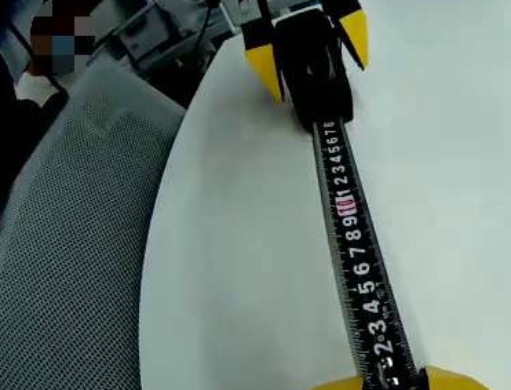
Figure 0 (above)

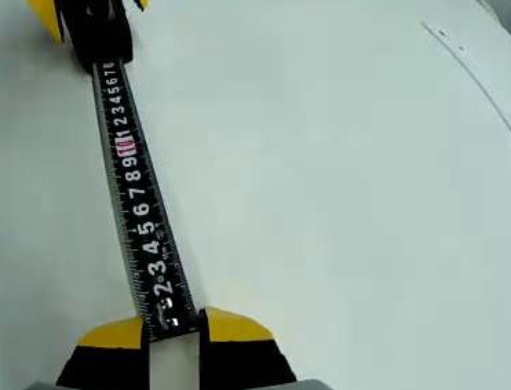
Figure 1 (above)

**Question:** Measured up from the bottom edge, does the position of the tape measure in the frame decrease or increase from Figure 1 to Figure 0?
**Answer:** decrease

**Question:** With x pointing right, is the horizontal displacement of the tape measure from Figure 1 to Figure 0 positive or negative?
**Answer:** positive

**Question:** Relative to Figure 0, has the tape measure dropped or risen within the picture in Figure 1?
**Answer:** risen

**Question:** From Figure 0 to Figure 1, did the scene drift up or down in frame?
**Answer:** up

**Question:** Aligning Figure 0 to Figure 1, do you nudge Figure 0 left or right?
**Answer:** left

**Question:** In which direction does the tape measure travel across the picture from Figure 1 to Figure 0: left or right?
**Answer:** right

